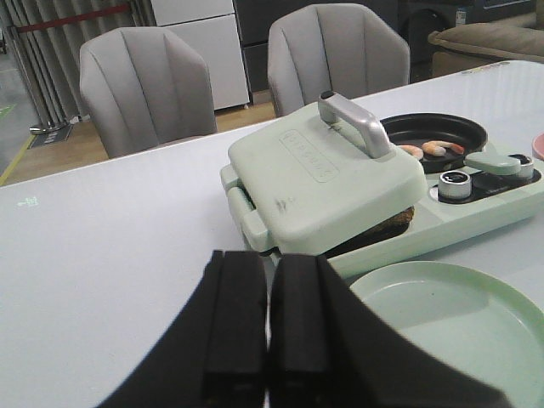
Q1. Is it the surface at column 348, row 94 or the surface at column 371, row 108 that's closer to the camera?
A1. The surface at column 371, row 108

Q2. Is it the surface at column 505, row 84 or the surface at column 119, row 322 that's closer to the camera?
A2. The surface at column 119, row 322

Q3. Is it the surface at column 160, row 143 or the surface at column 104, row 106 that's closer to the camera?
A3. The surface at column 104, row 106

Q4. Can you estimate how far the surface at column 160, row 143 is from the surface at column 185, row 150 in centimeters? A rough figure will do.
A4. 95 cm

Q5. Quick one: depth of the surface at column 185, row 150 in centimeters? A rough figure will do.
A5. 86 cm

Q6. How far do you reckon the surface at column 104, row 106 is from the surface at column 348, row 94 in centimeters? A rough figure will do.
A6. 88 cm

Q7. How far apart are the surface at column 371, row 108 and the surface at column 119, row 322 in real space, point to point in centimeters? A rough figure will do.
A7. 69 cm

